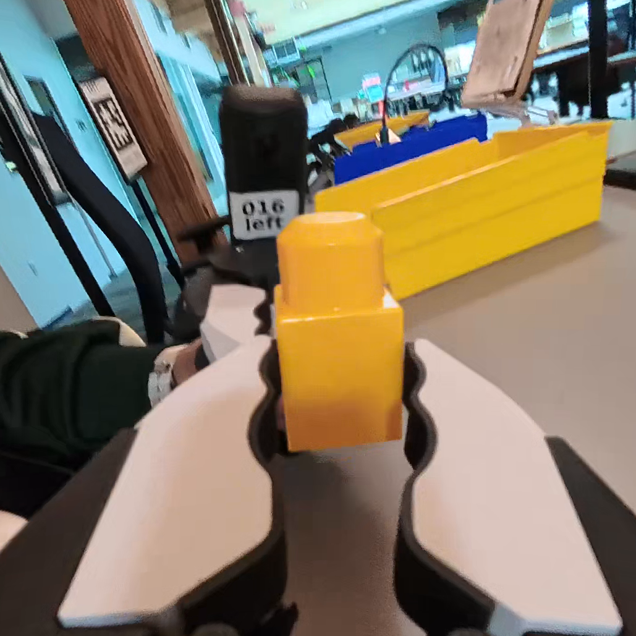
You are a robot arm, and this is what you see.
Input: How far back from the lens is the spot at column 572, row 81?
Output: Around 4103 mm.
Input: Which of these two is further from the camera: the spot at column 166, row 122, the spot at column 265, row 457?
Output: The spot at column 166, row 122.
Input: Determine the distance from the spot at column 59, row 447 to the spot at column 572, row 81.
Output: Around 4764 mm.
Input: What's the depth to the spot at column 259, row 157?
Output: Around 276 mm.
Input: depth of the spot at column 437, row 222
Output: Around 505 mm.
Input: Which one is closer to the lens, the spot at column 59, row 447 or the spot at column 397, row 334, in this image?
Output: The spot at column 397, row 334.
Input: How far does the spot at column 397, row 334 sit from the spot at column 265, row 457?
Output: Around 45 mm.
